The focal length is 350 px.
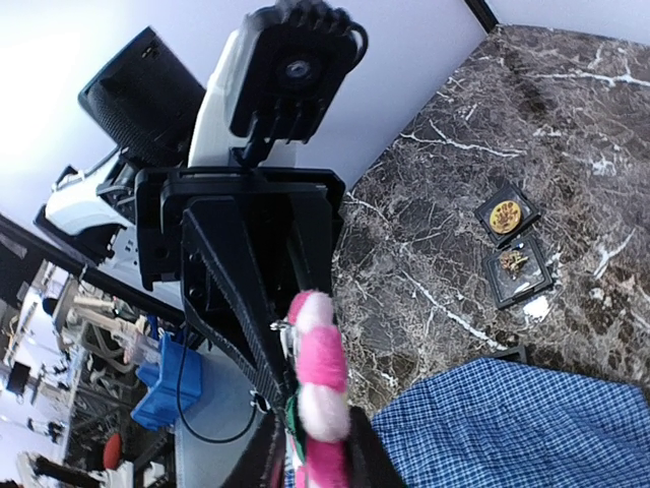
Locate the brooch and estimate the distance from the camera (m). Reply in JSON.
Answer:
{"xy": [320, 376], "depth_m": 0.083}

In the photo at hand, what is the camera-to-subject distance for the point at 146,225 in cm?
13.7

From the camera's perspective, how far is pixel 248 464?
63 mm

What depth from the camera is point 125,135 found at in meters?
0.187

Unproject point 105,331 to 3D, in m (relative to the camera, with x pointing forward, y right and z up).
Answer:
(2.481, -1.757, -0.728)

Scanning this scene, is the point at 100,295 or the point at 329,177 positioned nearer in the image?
the point at 329,177

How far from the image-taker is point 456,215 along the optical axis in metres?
0.462

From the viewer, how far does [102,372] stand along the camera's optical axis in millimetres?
2639

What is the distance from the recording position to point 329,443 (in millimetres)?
78

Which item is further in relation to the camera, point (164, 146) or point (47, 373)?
point (47, 373)

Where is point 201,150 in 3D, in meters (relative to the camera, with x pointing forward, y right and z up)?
(0.149, -0.052, 0.043)

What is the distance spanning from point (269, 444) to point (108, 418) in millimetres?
3922

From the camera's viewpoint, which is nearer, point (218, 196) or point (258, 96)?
point (258, 96)

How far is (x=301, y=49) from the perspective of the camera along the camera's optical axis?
96 millimetres

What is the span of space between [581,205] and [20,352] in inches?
163.33

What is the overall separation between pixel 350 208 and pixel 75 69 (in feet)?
1.916

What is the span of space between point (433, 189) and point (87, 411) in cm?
378.7

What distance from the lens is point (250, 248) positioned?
126 millimetres
